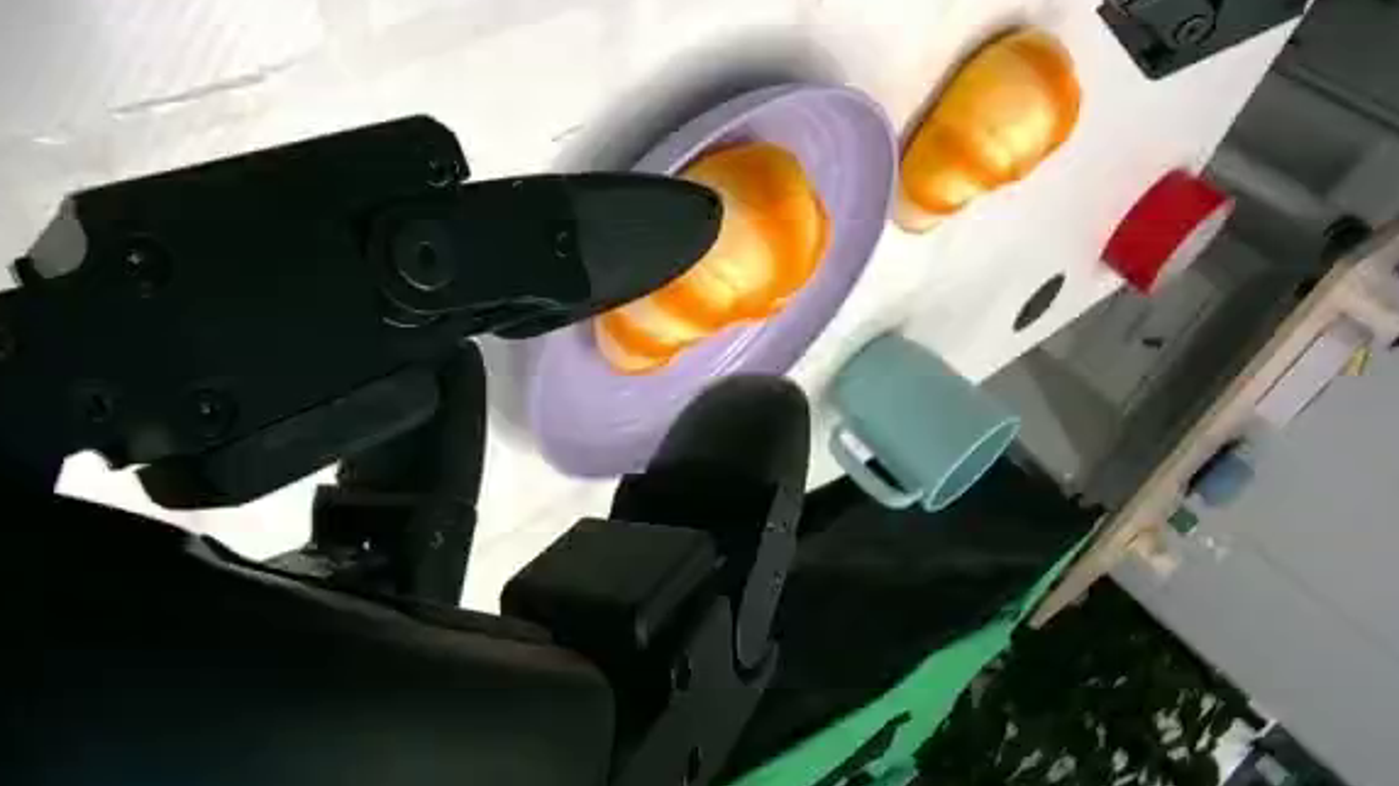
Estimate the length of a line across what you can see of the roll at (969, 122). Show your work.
Actual size: about 6.1 cm
Endpoints: (935, 88), (1025, 178)
Size in the image = sqrt((1025 - 935)^2 + (178 - 88)^2) = 127 px
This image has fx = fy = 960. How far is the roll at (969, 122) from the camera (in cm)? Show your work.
Distance = focal length * actual size / size in the image = 960 * 6.1 / 127 = 46.1 cm
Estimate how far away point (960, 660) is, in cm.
118.1
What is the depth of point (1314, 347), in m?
1.649
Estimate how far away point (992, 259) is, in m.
0.632
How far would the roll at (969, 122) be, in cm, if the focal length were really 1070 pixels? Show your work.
Distance = focal length * actual size / size in the image = 1070 * 6.1 / 127 = 51.4 cm
